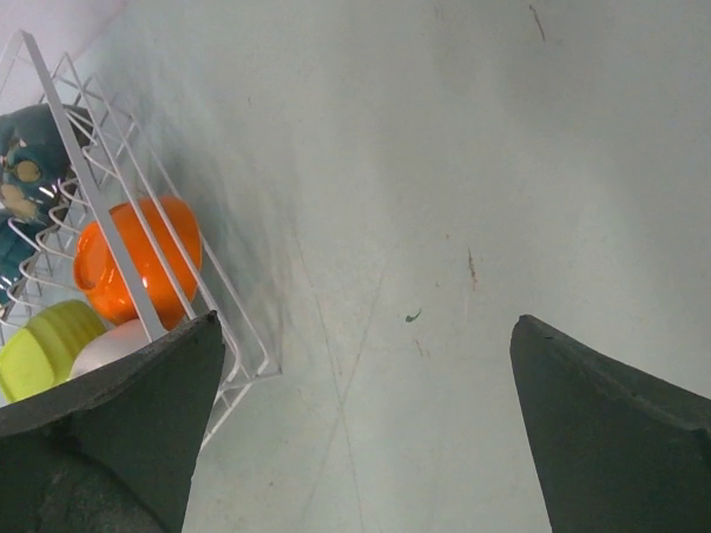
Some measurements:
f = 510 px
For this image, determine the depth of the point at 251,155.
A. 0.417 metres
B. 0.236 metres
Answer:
A.
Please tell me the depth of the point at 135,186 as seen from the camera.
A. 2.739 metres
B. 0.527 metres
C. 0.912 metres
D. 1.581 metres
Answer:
B.
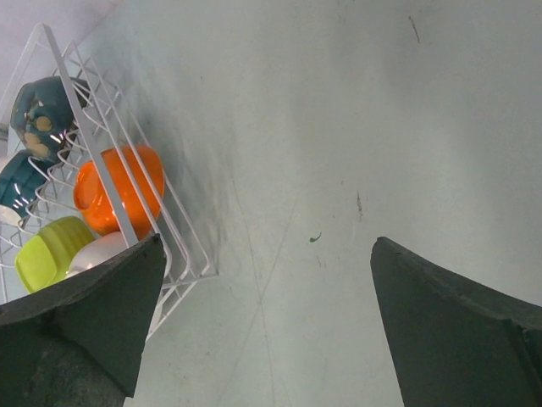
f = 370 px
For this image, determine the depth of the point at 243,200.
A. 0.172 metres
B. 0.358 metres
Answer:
B.
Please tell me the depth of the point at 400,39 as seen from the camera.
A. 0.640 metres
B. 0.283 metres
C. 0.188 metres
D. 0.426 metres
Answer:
B.
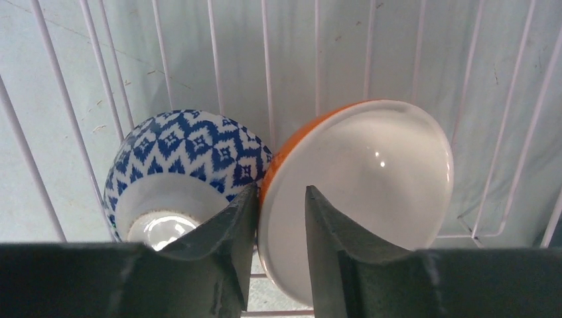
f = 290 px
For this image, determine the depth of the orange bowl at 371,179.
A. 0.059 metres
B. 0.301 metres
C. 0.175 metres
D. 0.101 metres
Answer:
C.
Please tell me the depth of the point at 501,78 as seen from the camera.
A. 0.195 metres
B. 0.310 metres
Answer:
A.
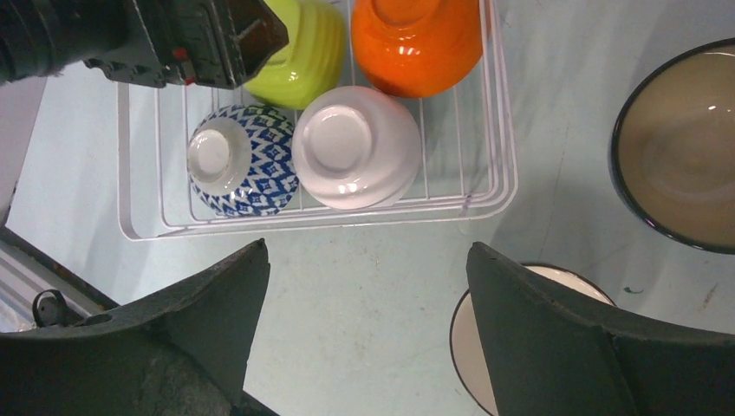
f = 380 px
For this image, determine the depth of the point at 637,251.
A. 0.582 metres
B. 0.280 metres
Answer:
B.
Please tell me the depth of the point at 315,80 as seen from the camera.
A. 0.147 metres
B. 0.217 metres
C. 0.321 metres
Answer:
C.
